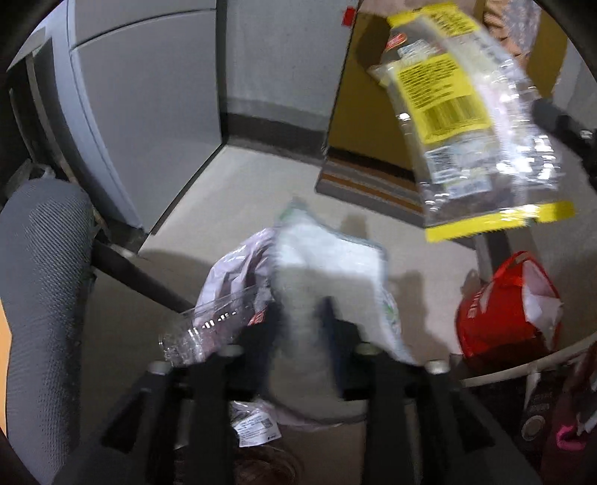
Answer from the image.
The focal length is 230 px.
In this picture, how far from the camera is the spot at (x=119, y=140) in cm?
35.6cm
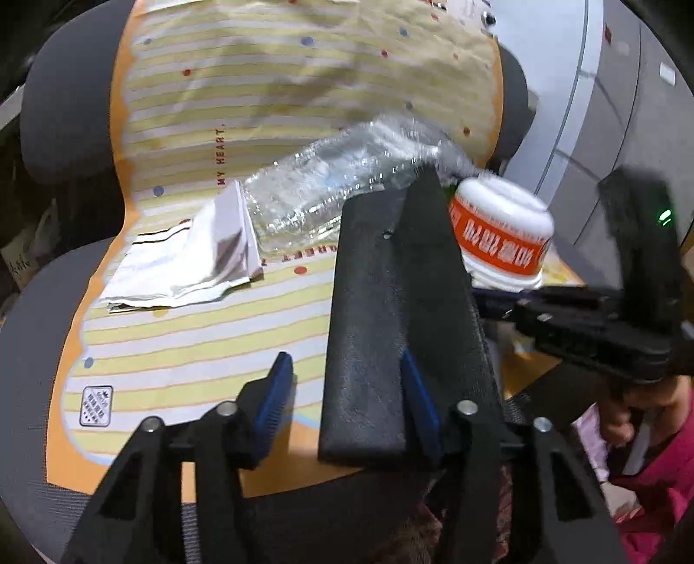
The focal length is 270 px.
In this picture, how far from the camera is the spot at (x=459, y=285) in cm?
12.3cm
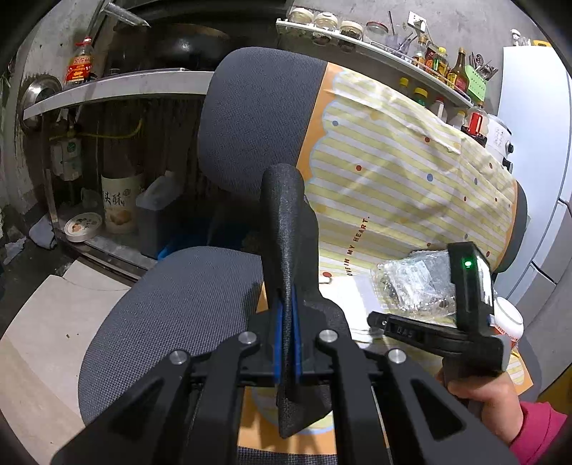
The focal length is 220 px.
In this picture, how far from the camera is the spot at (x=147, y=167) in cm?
78.1cm
